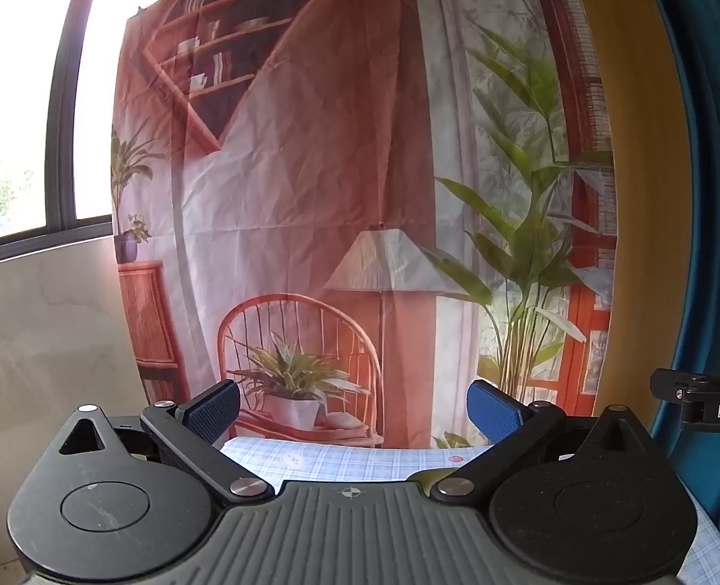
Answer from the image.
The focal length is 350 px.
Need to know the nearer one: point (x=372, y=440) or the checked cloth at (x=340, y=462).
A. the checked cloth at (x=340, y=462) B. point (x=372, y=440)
A
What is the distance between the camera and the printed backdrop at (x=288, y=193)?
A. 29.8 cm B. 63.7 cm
B
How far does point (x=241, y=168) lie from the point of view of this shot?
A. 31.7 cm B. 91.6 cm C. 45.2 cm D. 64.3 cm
D
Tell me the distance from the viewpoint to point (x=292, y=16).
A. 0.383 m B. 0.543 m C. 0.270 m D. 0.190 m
B
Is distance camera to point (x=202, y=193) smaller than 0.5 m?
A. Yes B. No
B
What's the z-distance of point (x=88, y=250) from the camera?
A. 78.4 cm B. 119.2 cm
A
